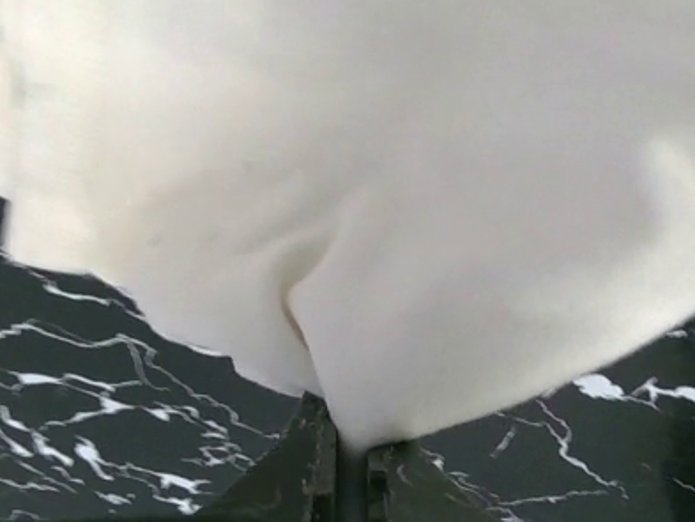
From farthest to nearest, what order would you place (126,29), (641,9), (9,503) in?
(9,503) → (126,29) → (641,9)

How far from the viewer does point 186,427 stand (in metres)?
0.256

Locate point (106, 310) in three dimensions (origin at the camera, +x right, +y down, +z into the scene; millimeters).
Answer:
(-82, 17, 237)

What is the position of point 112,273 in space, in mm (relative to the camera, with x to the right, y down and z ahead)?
(-67, 4, 200)

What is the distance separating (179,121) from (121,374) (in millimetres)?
114

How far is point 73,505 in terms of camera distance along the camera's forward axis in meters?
0.300

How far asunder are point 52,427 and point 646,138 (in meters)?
0.242

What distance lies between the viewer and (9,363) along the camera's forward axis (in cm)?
26.4

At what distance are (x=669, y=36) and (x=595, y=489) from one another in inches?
5.72

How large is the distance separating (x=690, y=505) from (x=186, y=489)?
18.8cm

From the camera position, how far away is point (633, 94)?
15.3 centimetres

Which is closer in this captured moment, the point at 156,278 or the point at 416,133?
the point at 416,133

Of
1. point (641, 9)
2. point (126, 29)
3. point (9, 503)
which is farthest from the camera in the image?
point (9, 503)

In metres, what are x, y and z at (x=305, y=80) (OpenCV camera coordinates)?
(-0.010, -0.042, 0.166)

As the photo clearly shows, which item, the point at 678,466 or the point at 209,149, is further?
the point at 678,466

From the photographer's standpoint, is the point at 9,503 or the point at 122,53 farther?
the point at 9,503

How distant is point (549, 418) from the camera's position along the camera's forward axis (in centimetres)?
21.2

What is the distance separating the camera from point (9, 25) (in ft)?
0.570

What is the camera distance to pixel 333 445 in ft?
0.350

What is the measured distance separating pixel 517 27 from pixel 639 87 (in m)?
0.030

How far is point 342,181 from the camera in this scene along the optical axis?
0.558 ft

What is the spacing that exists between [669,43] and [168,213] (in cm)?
12.7

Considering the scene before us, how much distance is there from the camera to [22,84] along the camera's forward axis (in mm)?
179
